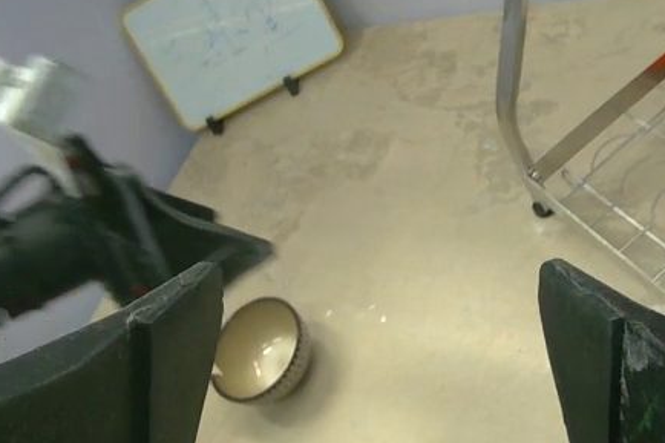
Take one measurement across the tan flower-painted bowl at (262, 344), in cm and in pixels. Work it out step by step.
Physical span ≈ 11.1 cm
Opposite edges: (254, 400), (273, 298)
Span in the image = √((273 − 254)² + (400 − 298)²) = 104 px
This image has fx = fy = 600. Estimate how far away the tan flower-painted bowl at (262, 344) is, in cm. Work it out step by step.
Distance from the camera = focal length × physical span / span in the image = 600 × 11.1 / 104 = 64.0 cm
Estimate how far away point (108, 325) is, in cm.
10.2
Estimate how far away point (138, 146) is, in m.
0.957
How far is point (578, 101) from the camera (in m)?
0.676
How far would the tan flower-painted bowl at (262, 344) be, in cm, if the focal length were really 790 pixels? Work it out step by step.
Distance from the camera = focal length × physical span / span in the image = 790 × 11.1 / 104 = 84.3 cm
